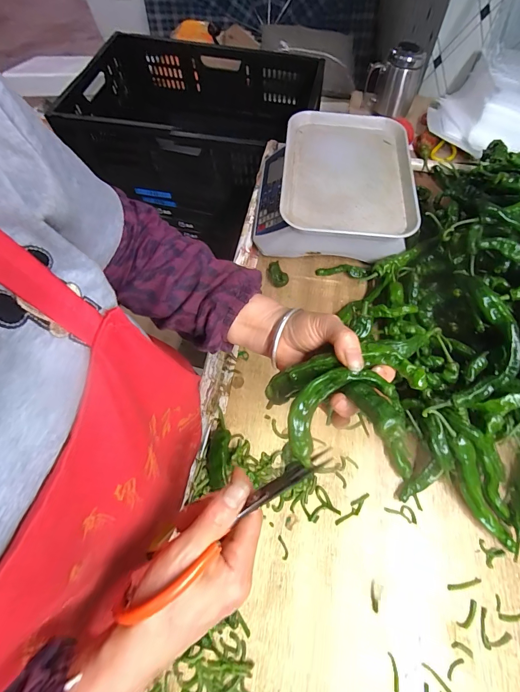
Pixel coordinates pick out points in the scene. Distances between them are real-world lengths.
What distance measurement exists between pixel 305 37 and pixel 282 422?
51.94 inches

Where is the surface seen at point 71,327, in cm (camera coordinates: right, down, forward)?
(-10.8, -1.5, 21.7)

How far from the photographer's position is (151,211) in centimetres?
36.4

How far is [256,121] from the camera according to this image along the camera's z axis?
1.050 meters

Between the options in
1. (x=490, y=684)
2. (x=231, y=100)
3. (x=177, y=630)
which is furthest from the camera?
(x=231, y=100)

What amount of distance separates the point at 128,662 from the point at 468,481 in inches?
14.63

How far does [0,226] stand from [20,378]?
77 millimetres

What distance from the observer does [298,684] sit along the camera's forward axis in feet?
1.390

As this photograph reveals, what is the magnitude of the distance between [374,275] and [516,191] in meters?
0.229

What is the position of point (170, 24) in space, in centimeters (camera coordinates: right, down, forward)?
(-42.2, -155.2, 149.3)

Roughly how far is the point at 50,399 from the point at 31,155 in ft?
0.439

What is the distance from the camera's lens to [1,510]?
0.208 m

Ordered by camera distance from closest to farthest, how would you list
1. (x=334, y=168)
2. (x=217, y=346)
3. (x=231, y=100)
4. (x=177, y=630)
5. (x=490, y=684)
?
(x=177, y=630), (x=217, y=346), (x=490, y=684), (x=334, y=168), (x=231, y=100)

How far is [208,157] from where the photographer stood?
2.599 feet

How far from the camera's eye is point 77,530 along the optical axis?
270mm

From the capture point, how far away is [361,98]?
0.733 metres

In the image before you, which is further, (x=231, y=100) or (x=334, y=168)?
(x=231, y=100)

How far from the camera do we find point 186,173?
86.9cm

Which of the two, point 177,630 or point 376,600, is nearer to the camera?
point 177,630

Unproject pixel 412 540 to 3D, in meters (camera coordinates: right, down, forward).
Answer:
(0.194, 0.232, 0.454)

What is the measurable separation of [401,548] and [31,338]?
1.513 ft

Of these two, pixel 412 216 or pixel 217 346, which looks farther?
pixel 412 216

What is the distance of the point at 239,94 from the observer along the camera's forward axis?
992 mm
